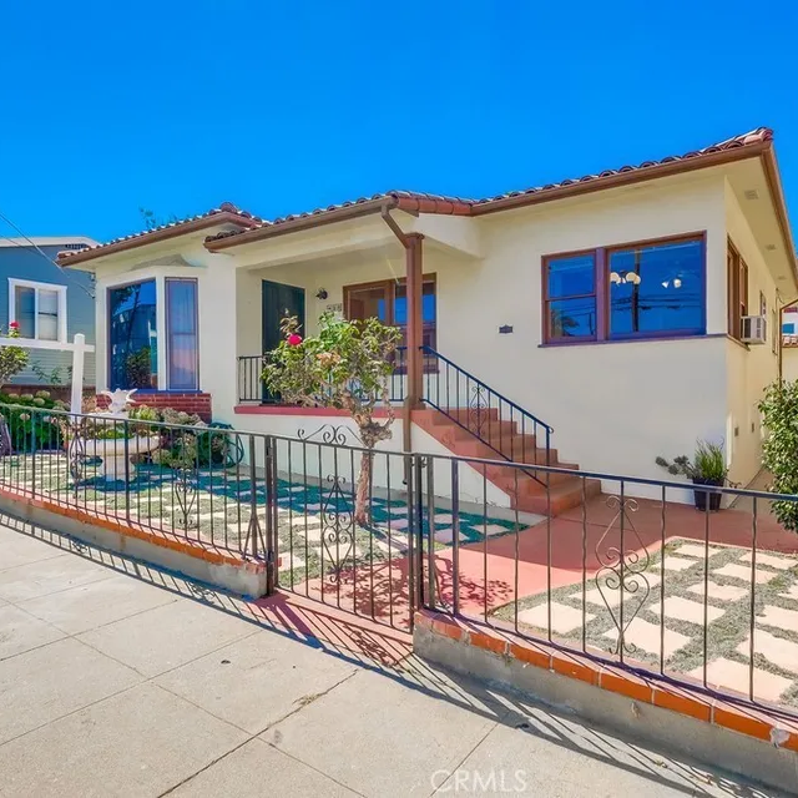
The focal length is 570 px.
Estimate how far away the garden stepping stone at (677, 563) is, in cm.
451.2
